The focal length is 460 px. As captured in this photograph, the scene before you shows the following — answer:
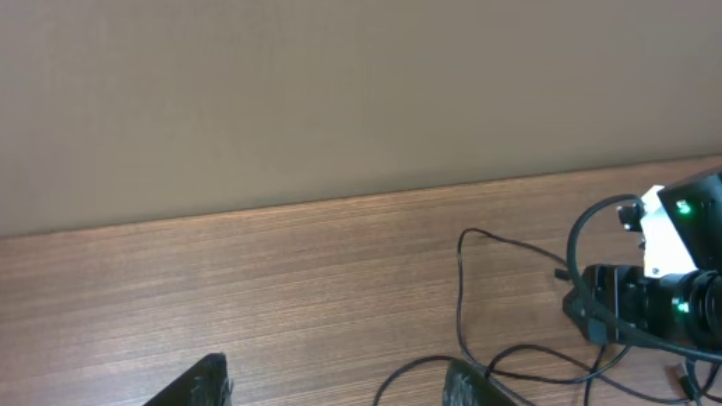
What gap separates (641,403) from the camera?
16.95 inches

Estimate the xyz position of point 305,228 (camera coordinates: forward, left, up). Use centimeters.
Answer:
(57.0, 7.1, -3.2)

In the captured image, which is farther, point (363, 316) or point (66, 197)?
point (66, 197)

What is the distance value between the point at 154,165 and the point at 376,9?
30.6 cm

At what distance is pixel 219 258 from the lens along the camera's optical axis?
1.788 feet

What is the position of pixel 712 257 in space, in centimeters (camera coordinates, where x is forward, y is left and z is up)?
(30.7, -23.3, -3.6)

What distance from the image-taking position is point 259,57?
436 mm

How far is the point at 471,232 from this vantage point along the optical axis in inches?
22.01

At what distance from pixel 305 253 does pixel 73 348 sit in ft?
0.909

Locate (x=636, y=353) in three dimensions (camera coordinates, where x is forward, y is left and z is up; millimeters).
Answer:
(461, -277, -153)

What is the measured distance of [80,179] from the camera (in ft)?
1.708

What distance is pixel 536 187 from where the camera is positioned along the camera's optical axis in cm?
60.1

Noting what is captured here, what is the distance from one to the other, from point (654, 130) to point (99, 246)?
2.365 ft

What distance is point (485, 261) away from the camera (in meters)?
0.533

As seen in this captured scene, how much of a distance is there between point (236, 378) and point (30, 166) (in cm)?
33.5

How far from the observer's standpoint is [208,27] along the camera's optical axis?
40.4 centimetres

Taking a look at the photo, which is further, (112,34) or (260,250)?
(260,250)

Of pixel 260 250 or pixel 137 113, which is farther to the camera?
pixel 260 250

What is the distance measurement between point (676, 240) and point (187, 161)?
0.483 metres

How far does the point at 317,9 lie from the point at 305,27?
0.83 inches

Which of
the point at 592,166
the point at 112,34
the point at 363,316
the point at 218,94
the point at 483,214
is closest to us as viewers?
the point at 112,34

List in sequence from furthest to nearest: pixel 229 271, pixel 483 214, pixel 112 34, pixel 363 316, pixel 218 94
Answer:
pixel 483 214
pixel 229 271
pixel 363 316
pixel 218 94
pixel 112 34

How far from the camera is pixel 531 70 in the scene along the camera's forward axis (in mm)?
492
